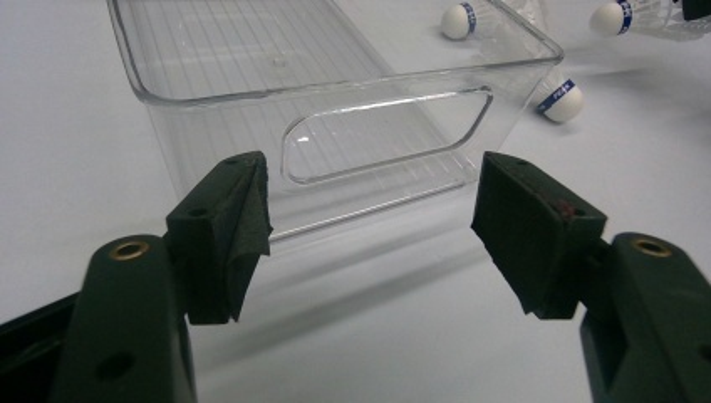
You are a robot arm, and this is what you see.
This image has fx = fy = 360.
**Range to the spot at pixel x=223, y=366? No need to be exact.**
0.12 m

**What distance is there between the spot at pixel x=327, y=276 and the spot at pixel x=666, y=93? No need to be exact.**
0.36 m

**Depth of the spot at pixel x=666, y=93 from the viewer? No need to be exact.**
0.32 m

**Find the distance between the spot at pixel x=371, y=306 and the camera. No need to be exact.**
0.15 m

